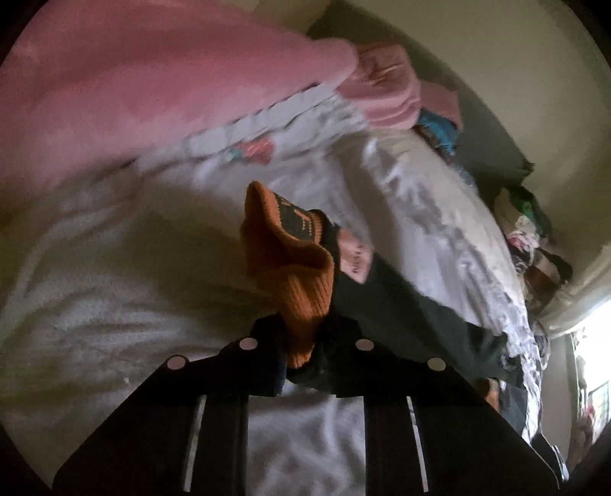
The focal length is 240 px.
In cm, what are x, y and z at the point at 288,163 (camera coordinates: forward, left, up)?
(29.7, 2.2, 10.4)

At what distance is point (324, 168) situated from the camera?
0.331 m

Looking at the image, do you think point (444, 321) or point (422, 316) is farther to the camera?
point (444, 321)

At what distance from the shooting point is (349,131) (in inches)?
15.07

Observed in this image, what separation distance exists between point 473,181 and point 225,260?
6.297 ft

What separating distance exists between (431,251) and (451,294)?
77mm

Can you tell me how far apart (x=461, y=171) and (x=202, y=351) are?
6.048 feet

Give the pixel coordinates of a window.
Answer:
[590, 354]

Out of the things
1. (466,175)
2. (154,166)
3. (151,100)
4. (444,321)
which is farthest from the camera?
(466,175)

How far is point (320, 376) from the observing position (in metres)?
0.097

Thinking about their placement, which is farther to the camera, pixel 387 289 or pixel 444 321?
pixel 444 321

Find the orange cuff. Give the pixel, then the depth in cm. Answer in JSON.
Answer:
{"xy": [293, 267], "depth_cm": 9.9}

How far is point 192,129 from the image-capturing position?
0.203m

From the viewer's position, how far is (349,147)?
1.203 ft

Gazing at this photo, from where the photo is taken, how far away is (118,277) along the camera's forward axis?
0.119 meters

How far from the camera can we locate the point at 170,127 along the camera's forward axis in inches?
7.02

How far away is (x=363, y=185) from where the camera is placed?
0.331 meters

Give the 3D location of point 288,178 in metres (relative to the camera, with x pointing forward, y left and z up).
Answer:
(0.279, 0.020, 0.078)

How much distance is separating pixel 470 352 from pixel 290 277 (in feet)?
1.033
